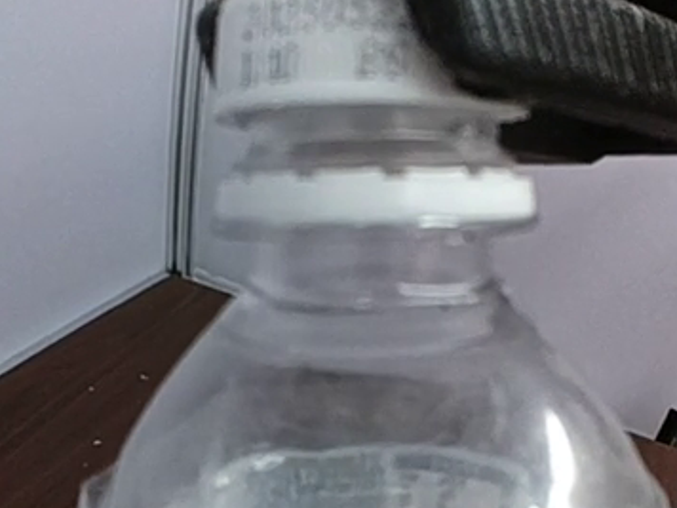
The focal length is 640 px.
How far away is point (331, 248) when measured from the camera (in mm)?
67

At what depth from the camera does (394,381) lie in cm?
6.5

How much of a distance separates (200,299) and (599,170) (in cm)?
51.6

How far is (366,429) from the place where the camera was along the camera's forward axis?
6.1 cm

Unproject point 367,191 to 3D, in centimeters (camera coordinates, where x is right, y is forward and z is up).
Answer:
(0.3, 6.4, 0.6)

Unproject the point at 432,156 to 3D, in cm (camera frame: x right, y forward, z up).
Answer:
(1.0, 6.5, 1.0)

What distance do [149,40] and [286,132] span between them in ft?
2.540

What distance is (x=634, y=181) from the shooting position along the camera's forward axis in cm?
65.3

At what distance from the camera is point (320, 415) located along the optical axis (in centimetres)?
6.2

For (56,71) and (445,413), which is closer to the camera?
(445,413)

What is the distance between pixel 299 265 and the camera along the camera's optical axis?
0.069 meters

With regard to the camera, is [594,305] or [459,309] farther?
[594,305]

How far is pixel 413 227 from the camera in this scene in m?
0.065

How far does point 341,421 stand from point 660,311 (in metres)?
0.724

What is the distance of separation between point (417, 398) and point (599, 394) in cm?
76.4

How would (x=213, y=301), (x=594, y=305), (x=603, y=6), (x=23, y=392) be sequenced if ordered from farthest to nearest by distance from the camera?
(x=213, y=301) > (x=594, y=305) > (x=23, y=392) > (x=603, y=6)

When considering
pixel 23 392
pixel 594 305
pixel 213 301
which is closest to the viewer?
pixel 23 392

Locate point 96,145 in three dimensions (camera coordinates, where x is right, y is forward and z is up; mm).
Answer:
(-286, 719, 133)

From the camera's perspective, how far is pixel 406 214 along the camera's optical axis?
65mm

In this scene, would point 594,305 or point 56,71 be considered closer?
point 56,71

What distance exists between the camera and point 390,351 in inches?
2.61

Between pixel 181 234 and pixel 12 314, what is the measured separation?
0.997 ft
